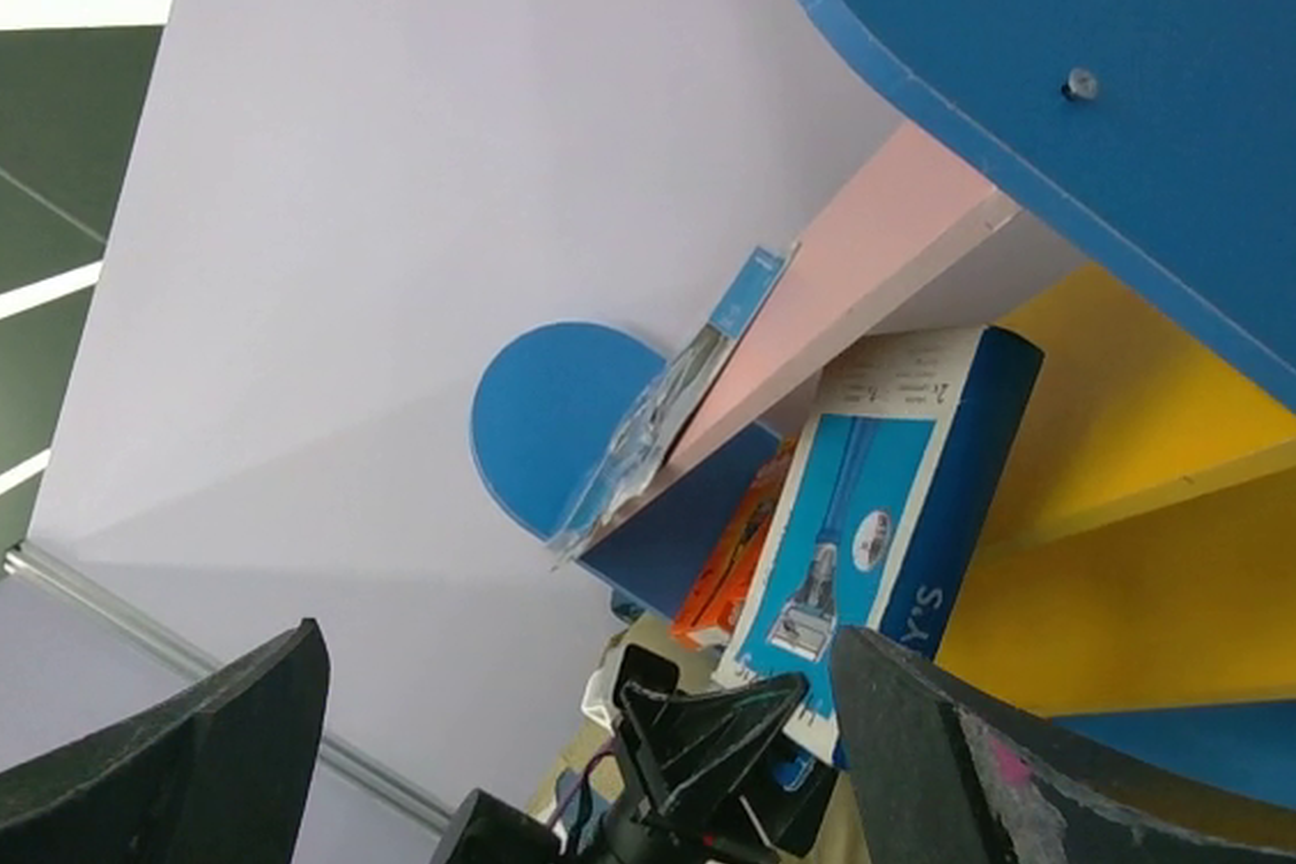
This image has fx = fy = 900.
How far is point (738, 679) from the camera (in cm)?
44.5
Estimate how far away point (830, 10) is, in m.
0.256
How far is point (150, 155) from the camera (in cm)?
80.4
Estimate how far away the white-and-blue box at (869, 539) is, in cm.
39.0
